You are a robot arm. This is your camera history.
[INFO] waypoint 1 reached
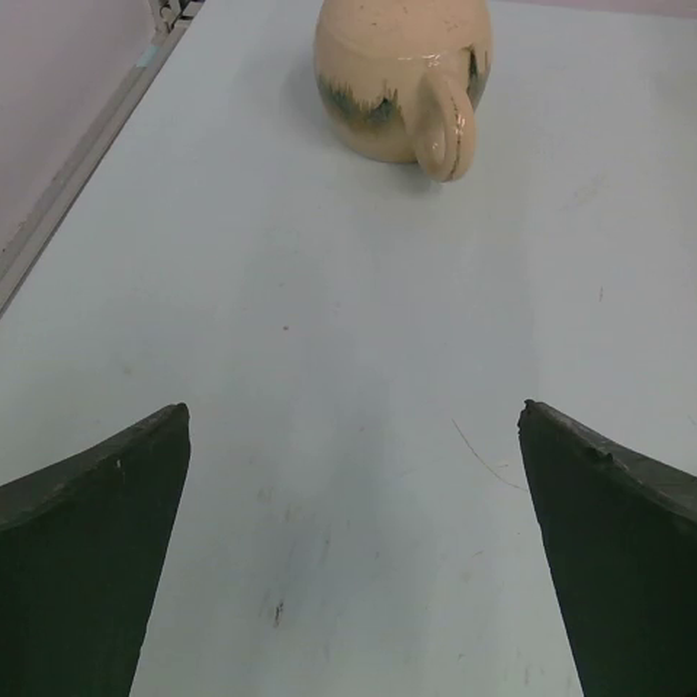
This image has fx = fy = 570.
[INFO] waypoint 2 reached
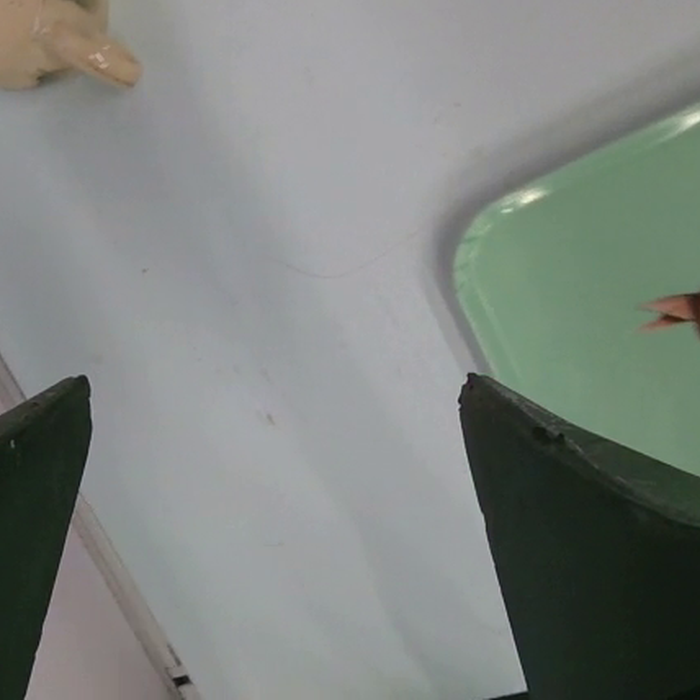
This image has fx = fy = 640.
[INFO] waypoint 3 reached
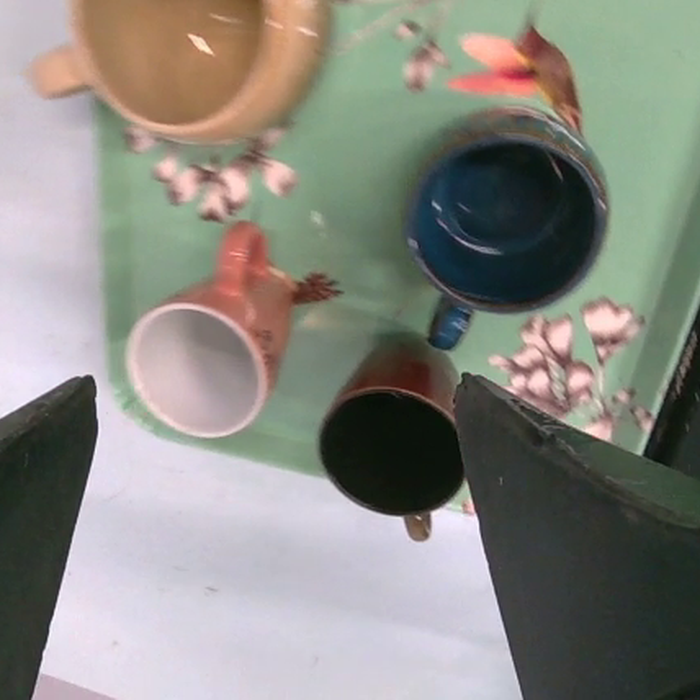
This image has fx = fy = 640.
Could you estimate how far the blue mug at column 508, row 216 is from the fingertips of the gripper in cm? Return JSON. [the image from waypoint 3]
{"estimate_cm": 20.7}
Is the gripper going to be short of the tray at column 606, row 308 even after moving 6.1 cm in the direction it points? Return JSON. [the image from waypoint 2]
{"estimate": true}
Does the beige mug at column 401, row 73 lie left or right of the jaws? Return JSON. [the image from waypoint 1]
{"estimate": "right"}
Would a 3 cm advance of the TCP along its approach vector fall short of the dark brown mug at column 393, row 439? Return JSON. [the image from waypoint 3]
{"estimate": true}
